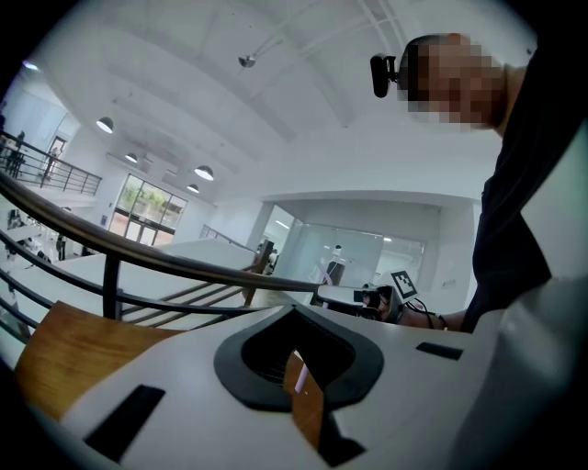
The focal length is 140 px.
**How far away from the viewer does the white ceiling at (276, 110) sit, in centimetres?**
Around 231.8 centimetres.

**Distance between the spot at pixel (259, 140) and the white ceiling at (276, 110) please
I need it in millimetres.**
Around 1162 millimetres.

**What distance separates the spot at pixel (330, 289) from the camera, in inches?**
Around 8.7 inches.

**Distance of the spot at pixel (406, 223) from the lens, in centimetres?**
Around 267.5 centimetres.

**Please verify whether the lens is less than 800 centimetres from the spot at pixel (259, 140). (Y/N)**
Y.

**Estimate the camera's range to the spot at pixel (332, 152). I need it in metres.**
Around 2.018 metres.

